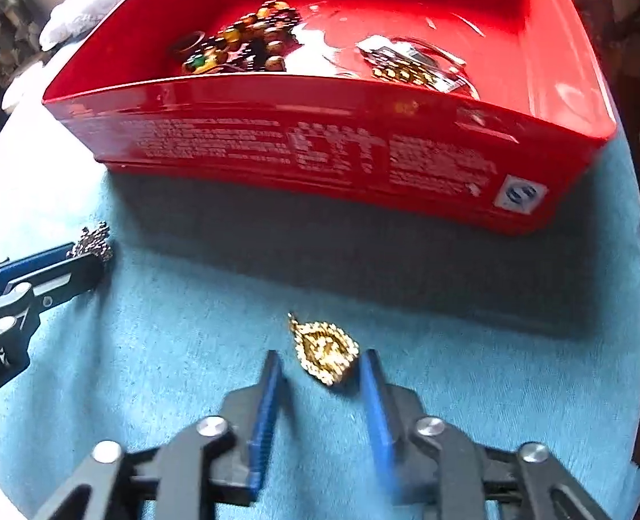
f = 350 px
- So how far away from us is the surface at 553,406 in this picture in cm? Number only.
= 10.4
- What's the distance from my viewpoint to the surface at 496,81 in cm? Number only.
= 16.1
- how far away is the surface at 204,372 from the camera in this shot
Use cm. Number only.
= 13.2
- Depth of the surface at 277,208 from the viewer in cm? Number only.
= 15.3
